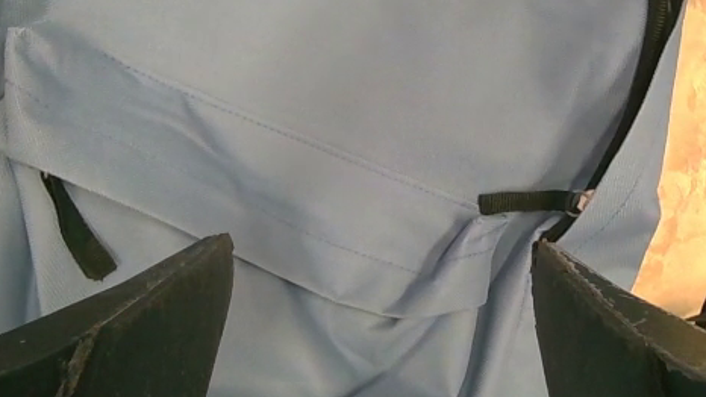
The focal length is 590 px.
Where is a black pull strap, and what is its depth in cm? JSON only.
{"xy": [88, 250], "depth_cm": 21.7}
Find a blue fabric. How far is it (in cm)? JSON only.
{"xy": [293, 21], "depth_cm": 26.3}
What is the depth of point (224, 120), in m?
0.257
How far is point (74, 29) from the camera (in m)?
0.236
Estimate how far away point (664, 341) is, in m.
0.085
